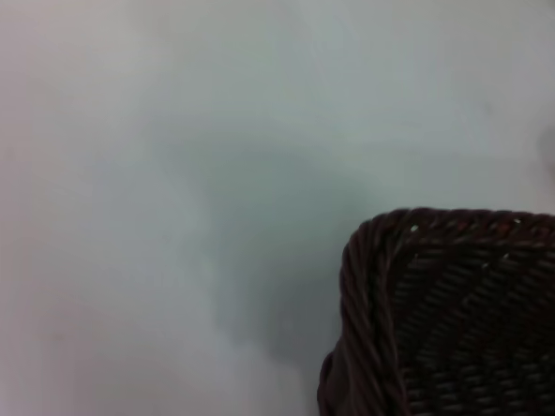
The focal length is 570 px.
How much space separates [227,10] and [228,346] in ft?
0.809

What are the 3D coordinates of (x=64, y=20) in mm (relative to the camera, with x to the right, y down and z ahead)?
(-135, -119, 362)

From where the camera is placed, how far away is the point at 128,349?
271mm

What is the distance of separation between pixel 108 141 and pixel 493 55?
0.330 meters

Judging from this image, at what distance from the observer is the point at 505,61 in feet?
1.587

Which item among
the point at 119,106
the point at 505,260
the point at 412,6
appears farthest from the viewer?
the point at 412,6

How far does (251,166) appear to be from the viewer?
0.347 metres

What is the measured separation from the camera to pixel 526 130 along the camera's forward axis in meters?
0.444

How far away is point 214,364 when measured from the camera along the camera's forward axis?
280mm

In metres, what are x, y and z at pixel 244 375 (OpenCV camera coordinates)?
(-0.016, 0.082, 0.282)

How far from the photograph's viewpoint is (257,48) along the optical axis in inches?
15.83

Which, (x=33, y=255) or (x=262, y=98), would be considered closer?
(x=33, y=255)

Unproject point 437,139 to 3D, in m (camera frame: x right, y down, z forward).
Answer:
(0.113, -0.049, 0.409)

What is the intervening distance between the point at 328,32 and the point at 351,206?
0.155m

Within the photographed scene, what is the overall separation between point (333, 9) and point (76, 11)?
0.194 meters

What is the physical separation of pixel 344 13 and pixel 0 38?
9.84 inches

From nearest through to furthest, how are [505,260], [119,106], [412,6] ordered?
1. [505,260]
2. [119,106]
3. [412,6]

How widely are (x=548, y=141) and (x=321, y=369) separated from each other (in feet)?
0.900

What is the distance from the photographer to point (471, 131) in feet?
1.390

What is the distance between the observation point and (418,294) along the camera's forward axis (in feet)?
0.858

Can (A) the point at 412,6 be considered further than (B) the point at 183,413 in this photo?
Yes

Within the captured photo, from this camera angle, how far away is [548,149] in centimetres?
44.1
